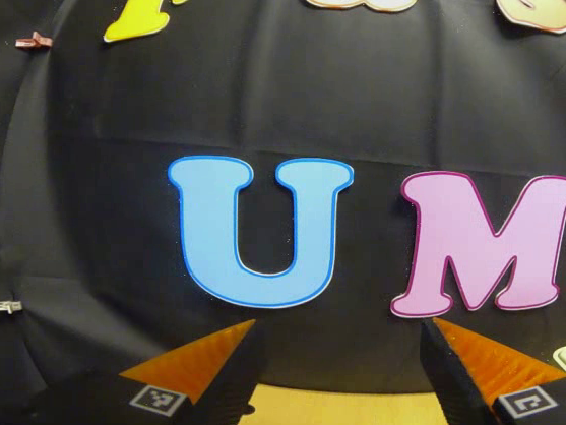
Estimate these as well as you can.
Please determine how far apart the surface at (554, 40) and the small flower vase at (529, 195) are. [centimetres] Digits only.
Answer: small flower vase not found
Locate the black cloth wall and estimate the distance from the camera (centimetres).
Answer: (399, 100), 48.4 cm
